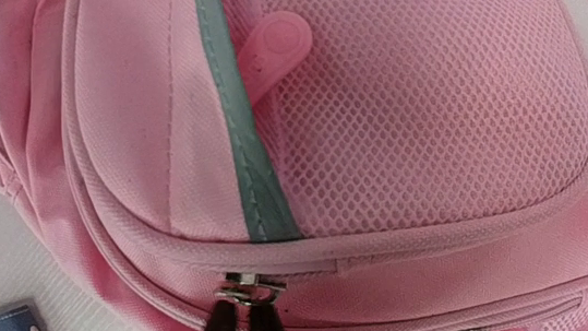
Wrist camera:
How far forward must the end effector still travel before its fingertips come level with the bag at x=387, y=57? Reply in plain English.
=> Along the gripper's pointing direction, the bag at x=387, y=57 lies ahead of the fingertips by 3.6cm.
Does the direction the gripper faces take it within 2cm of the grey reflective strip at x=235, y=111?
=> No.
